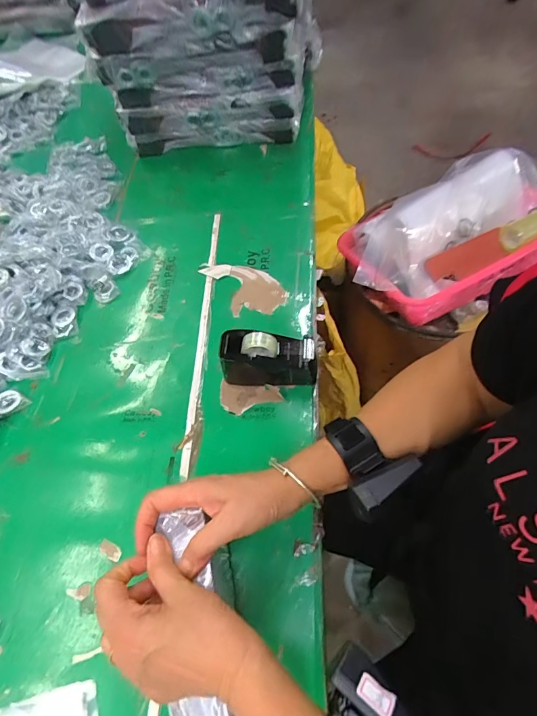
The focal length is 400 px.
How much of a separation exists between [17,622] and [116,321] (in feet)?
1.201

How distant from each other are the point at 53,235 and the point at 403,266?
22.18 inches

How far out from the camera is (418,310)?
0.655 m

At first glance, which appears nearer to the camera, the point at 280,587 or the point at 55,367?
the point at 280,587

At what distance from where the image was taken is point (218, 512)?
352mm

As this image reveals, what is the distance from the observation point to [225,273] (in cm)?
59.3

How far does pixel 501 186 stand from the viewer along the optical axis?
28.08 inches

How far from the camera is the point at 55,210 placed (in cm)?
67.2

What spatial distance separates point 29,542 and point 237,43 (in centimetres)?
69.5

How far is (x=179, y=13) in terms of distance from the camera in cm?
52.8

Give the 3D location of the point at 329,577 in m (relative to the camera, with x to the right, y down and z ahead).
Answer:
(0.142, 0.509, 0.931)

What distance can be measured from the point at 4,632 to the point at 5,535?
95 mm

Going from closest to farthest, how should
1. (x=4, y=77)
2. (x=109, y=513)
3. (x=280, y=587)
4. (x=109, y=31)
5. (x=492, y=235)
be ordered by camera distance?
1. (x=280, y=587)
2. (x=109, y=513)
3. (x=109, y=31)
4. (x=492, y=235)
5. (x=4, y=77)

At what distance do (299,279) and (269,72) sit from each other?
1.029 feet

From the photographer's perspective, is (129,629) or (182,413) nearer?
(129,629)

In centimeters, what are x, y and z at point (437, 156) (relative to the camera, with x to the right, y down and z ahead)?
(71.2, -84.9, 169.4)

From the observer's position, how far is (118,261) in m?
0.612

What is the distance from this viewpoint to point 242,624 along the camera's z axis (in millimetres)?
292

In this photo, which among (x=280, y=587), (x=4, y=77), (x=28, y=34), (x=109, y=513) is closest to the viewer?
(x=280, y=587)

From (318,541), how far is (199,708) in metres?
0.171

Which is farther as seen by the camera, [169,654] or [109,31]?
[109,31]

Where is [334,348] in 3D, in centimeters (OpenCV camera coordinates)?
(12.0, -1.8, 73.0)

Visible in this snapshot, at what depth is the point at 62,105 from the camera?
82.6cm
